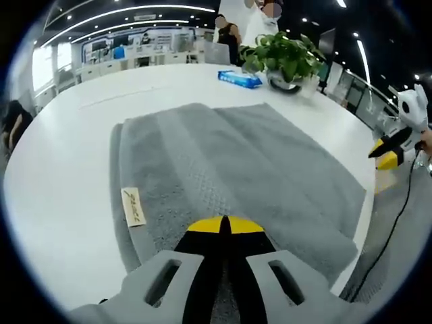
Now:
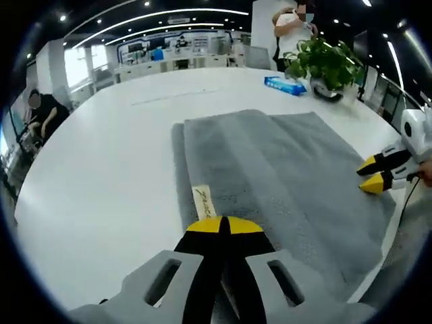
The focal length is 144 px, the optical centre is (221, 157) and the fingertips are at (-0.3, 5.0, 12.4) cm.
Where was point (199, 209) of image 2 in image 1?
[128, 212]
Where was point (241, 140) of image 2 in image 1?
[177, 136]
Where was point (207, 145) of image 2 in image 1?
[142, 144]
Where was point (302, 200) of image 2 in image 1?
[243, 197]
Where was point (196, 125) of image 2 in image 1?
[135, 123]
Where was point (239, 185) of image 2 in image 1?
[170, 184]
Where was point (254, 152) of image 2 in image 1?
[191, 147]
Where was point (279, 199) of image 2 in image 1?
[214, 198]
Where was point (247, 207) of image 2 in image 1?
[177, 208]
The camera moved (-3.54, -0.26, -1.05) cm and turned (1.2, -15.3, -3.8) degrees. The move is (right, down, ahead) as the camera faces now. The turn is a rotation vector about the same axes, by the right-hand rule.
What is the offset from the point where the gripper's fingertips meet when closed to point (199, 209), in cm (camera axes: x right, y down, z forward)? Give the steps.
Same point in image 1: (128, 212)
Lens distortion: too large to triangulate
Estimated depth ~ 12.8 cm
Right of the camera ~ -2.1 cm
Down from the camera ~ 4.9 cm
Offset = (right, down, depth) - fingertips = (-2.1, 4.9, 12.8) - (-0.3, 5.0, 12.4) = (-1.8, -0.1, 0.4) cm
Between the fingers? yes
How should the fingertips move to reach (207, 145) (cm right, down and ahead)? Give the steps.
Same point in image 1: (142, 144)
Lens distortion: too large to triangulate
Estimated depth ~ 19.7 cm
Right of the camera = (x - centre x) * depth / focal length = (207 - 221) * 19.7 / 144 = -1.9 cm
Down from the camera = (y - centre y) * depth / focal length = (145 - 157) * 19.7 / 144 = -1.6 cm
Offset = (right, down, depth) - fingertips = (-1.9, -1.6, 19.7) - (-0.3, 5.0, 12.4) = (-1.6, -6.6, 7.3) cm
Between the fingers? no
